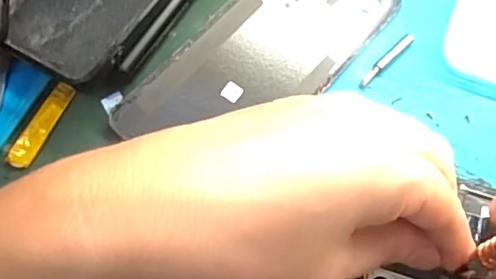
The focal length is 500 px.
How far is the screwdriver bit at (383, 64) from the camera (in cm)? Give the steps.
Edge pixels: (359, 86), (413, 35)
Real size across the line of sight ≈ 3.9 cm
Size in the image = sqrt((413 - 359)^2 + (86 - 35)^2) = 74 px
Depth = focal length * real size / size in the image = 500 * 3.9 / 74 = 26.4 cm
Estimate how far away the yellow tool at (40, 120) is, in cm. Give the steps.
Edge pixels: (68, 85), (12, 167)
Real size across the line of sight ≈ 4.9 cm
Size in the image = sqrt((68 - 12)^2 + (167 - 85)^2) = 99 px
Depth = focal length * real size / size in the image = 500 * 4.9 / 99 = 24.7 cm
